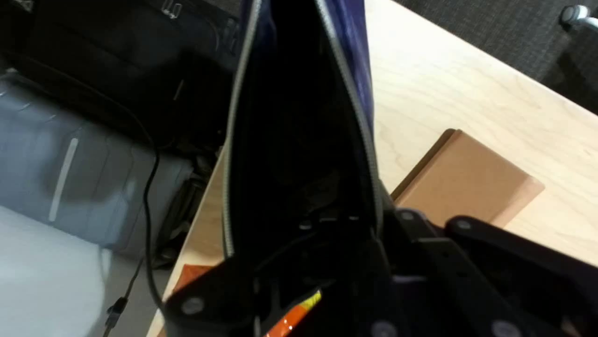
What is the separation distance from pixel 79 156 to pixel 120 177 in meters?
0.109

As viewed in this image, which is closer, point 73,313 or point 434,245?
point 434,245

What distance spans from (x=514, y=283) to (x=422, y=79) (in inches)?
7.60

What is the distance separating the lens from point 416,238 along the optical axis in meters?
0.110

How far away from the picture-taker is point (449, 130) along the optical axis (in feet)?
0.906

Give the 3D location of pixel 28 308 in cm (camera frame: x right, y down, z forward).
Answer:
(-62.1, 31.6, 78.4)

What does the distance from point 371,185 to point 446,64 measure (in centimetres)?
18.2

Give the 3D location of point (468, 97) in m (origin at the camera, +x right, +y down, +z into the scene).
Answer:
(0.134, -0.058, 0.273)

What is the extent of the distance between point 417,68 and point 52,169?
0.946 m

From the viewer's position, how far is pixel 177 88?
81.2cm

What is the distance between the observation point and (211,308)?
0.084m

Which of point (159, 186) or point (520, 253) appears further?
point (159, 186)

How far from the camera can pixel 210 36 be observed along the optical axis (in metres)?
0.781

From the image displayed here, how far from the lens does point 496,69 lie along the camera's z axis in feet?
0.877

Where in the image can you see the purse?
[353, 51]

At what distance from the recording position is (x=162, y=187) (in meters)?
0.893

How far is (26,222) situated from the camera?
3.118ft
